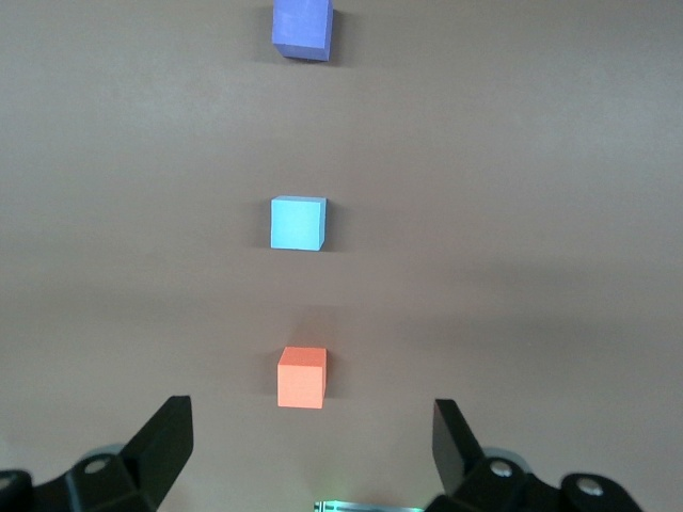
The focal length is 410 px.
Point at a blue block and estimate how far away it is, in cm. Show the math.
Location: (302, 21)
Edge pixels: (272, 30), (331, 30)
Apparent size = 331 − 272 = 59 px
Actual size ≈ 6.6 cm
Distance = focal length × actual size / apparent size = 410 × 6.6 / 59 = 45.9 cm
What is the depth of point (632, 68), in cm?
50.3
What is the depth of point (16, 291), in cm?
60.1
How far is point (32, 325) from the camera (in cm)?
61.3
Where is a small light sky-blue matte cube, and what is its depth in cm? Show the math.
Location: (297, 218)
Edge pixels: (271, 223), (324, 223)
Apparent size = 324 − 271 = 53 px
Actual size ≈ 6.5 cm
Distance = focal length × actual size / apparent size = 410 × 6.5 / 53 = 50.3 cm
